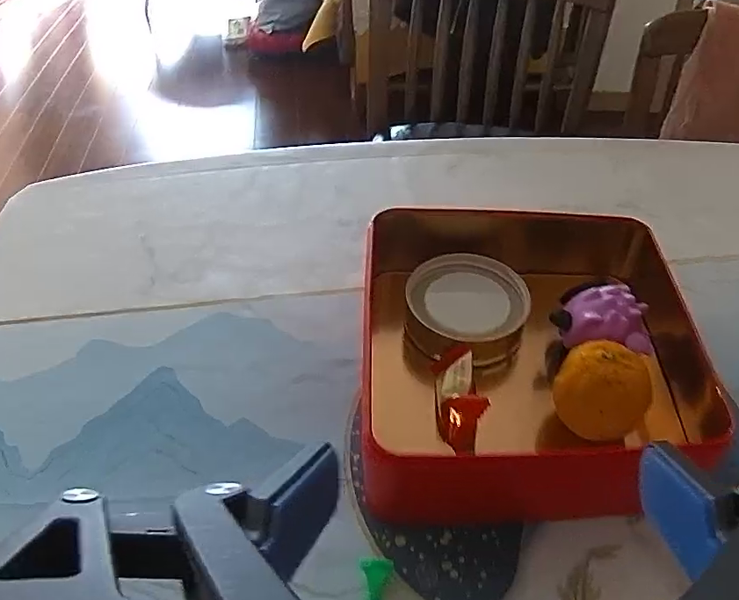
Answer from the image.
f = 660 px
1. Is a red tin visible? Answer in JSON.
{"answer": true}
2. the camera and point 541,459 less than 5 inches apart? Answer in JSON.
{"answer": false}
